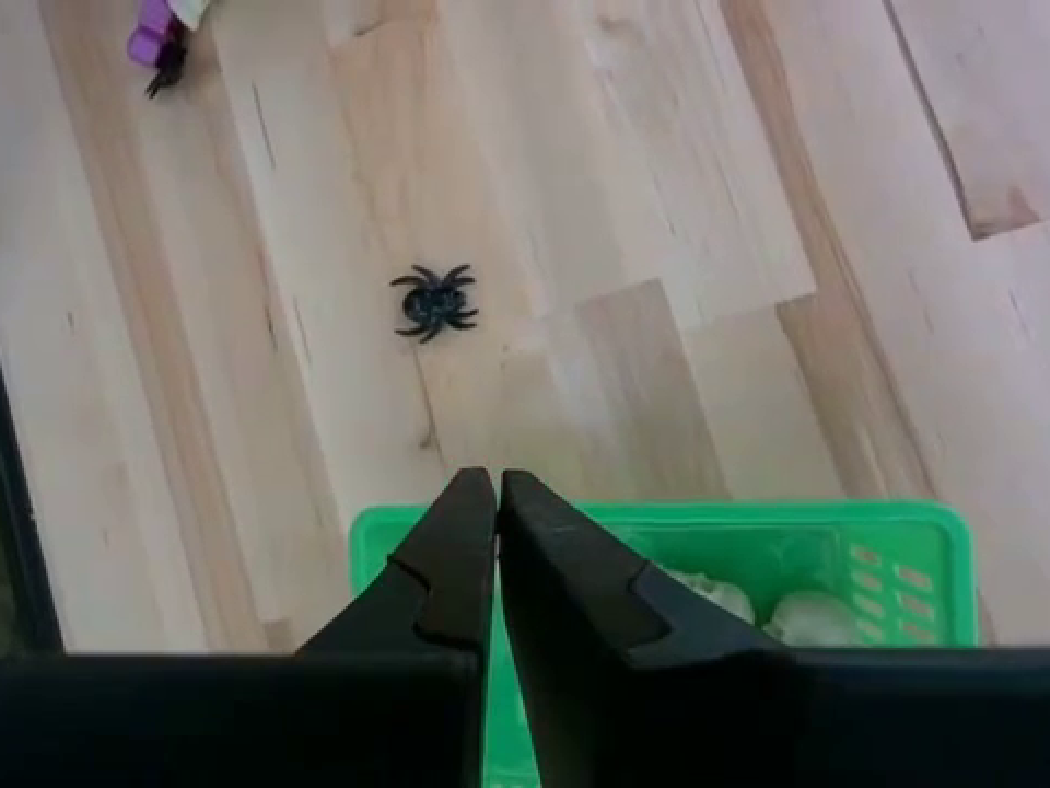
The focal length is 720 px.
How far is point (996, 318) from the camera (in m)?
0.205
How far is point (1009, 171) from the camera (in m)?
0.205
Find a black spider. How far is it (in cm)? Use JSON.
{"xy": [436, 303], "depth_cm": 25.4}
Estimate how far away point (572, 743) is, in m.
0.071
